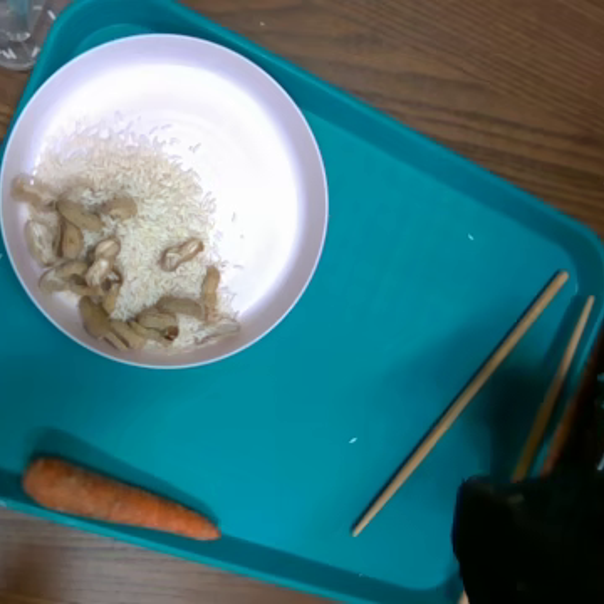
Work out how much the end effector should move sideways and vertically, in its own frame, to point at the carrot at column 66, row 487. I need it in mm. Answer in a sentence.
To center the carrot at column 66, row 487 on the tool axis, the gripper moves 89 mm left and 157 mm down.
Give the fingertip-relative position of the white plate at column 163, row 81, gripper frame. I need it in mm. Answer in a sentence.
Relative to the jaws and in their own frame, the white plate is 34 mm left, 50 mm up and 263 mm forward.
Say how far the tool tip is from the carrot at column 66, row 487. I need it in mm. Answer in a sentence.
The carrot lies roughly 241 mm from the fingertips.
